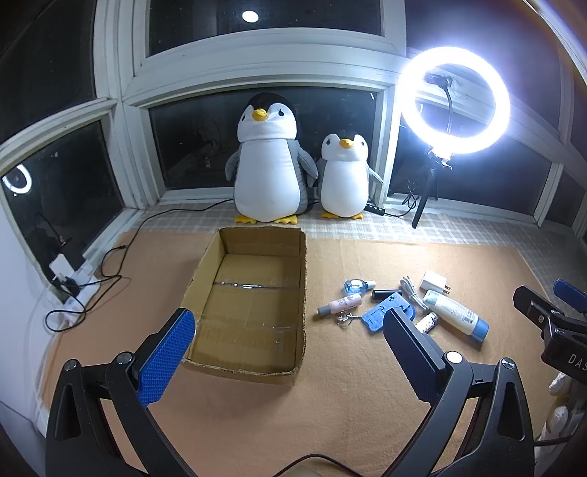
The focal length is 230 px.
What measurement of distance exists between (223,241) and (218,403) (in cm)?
29.7

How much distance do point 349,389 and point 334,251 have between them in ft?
0.912

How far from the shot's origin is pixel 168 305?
355mm

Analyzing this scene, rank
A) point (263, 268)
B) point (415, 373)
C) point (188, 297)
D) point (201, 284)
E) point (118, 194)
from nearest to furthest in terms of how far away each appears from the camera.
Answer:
point (415, 373), point (188, 297), point (201, 284), point (263, 268), point (118, 194)

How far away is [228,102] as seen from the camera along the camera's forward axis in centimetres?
49.1

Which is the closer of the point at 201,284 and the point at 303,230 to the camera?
the point at 201,284

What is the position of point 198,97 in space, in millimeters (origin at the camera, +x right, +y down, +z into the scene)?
(-245, -396, 479)

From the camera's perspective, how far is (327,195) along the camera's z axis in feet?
1.705

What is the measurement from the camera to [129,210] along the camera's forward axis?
1.927 ft

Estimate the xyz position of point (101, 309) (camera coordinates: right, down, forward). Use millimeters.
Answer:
(-386, 133, 330)

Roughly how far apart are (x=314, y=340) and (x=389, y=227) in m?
0.353

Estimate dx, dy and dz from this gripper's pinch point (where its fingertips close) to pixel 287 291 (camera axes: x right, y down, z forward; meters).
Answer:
(-0.003, 0.045, 0.246)

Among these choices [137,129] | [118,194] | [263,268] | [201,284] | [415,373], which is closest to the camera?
[415,373]

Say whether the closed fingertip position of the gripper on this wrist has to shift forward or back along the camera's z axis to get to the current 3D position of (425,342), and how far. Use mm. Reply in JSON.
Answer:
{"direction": "back", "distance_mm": 59}

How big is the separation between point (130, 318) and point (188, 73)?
21.64 inches

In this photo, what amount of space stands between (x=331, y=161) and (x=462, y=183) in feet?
1.608

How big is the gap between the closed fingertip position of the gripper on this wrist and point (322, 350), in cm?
21.0

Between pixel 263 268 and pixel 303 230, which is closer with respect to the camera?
pixel 263 268

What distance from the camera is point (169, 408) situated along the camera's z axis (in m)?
0.217

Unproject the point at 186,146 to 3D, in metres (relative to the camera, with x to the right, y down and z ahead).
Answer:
(-0.305, -0.290, 0.578)

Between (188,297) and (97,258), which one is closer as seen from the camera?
(188,297)

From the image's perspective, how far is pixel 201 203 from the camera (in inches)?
24.94

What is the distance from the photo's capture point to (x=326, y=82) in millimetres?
416

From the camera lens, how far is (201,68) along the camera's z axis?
0.379m

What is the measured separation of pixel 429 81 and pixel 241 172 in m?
0.501

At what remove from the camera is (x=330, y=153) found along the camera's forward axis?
0.474 metres

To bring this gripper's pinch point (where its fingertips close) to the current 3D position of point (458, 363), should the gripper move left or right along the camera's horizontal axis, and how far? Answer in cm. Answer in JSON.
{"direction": "right", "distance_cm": 6.2}
